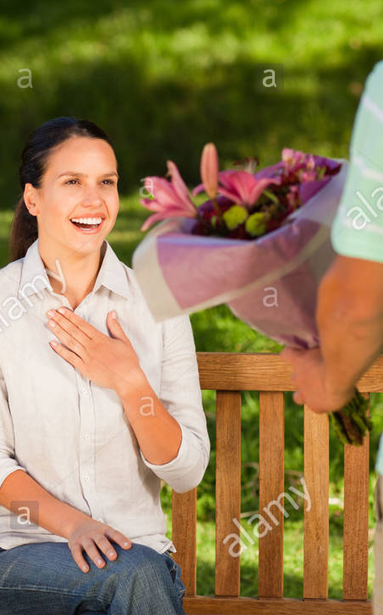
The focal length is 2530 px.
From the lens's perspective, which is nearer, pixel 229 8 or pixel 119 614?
pixel 119 614

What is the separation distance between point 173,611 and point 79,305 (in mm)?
1029

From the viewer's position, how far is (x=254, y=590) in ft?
28.2

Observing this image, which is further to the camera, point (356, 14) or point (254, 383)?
point (356, 14)

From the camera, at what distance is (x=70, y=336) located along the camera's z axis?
5768 millimetres

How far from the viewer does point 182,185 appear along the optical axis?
4.01 meters

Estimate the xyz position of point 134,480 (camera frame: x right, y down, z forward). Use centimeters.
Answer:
(-13, 40, 581)

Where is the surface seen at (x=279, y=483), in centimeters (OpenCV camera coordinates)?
(22, 45, 645)

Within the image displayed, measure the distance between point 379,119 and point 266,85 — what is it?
1596 cm

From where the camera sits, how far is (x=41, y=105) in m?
21.3

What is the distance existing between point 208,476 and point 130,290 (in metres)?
3.85

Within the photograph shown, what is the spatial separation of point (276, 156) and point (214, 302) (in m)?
14.9

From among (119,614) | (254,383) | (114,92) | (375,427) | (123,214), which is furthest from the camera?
(114,92)

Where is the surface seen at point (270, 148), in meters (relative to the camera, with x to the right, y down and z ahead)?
(0.61, -1.22, 19.40)

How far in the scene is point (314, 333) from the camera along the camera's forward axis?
157 inches

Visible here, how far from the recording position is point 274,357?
6.28m

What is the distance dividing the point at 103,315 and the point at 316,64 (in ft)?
49.5

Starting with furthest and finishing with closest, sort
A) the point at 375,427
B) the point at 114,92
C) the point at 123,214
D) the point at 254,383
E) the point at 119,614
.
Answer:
1. the point at 114,92
2. the point at 123,214
3. the point at 375,427
4. the point at 254,383
5. the point at 119,614

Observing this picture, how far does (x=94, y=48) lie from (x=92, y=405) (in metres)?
15.9

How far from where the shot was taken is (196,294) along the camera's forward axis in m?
3.87

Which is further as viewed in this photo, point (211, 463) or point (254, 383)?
point (211, 463)

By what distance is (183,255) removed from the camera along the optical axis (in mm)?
3850

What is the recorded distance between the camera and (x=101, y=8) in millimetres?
23098
